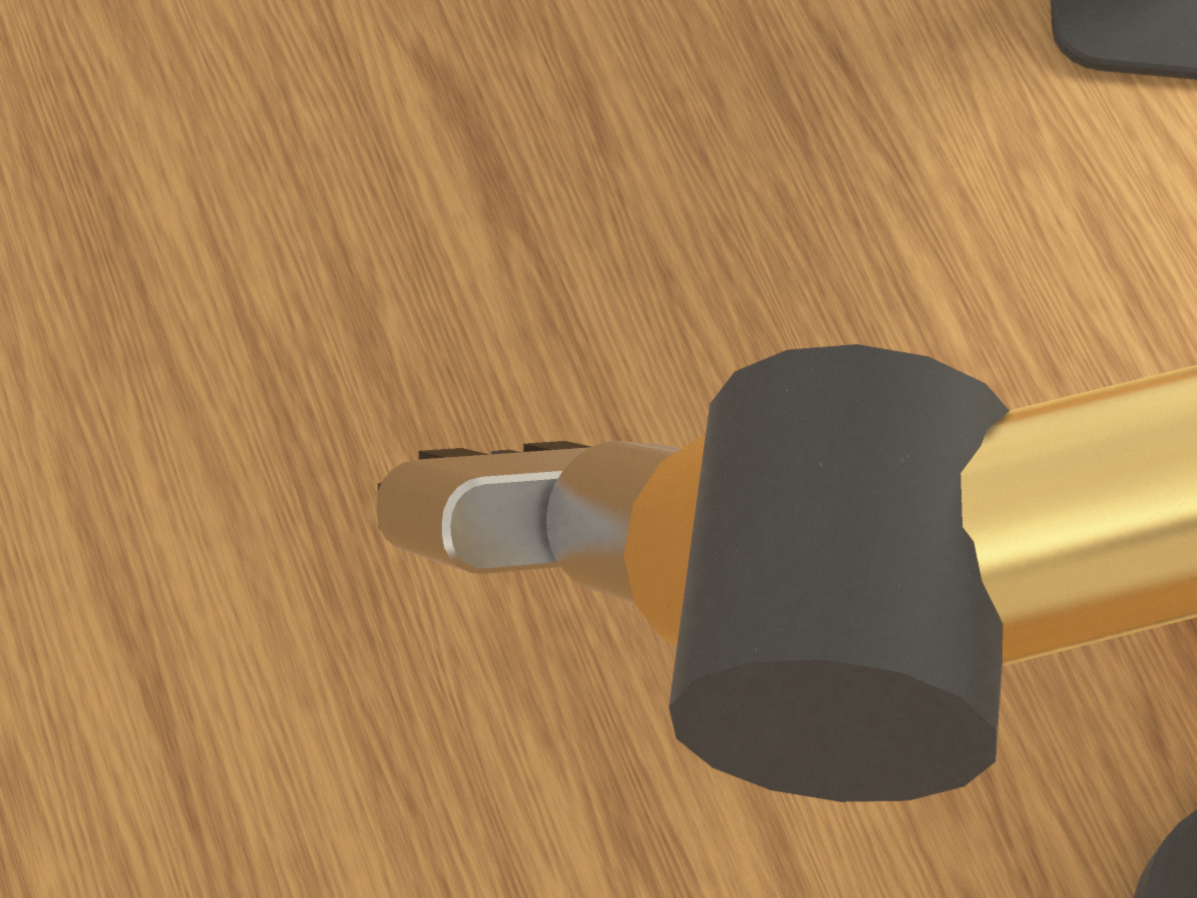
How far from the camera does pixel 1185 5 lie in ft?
5.04

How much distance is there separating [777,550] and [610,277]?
2.321ft

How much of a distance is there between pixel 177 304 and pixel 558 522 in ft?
1.85

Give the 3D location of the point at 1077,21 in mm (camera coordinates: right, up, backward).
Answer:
(268, 239, -1524)

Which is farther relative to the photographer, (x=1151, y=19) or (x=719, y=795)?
(x=1151, y=19)

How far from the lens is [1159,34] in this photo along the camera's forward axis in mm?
1525

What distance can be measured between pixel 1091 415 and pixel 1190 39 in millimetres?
824

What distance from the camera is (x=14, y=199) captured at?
4.639 ft

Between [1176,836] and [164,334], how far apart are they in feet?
1.82

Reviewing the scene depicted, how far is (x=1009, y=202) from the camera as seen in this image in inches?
57.89

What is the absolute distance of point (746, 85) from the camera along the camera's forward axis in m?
1.49

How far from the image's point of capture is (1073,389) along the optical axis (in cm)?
141.4

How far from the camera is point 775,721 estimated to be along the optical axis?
29.16 inches

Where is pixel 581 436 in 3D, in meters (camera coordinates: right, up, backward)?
(-0.009, 0.006, -1.374)

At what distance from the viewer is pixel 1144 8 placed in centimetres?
153.3

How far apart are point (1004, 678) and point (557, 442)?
421 mm

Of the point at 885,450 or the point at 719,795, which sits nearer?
the point at 885,450

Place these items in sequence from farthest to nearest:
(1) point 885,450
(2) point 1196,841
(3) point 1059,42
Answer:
(3) point 1059,42, (2) point 1196,841, (1) point 885,450

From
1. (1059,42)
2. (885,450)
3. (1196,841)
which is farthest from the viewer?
(1059,42)

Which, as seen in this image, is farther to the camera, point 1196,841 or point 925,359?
point 1196,841

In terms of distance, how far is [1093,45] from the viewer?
1517mm

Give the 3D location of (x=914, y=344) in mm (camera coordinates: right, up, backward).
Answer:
(165, 54, -1419)

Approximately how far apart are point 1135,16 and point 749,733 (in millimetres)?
883
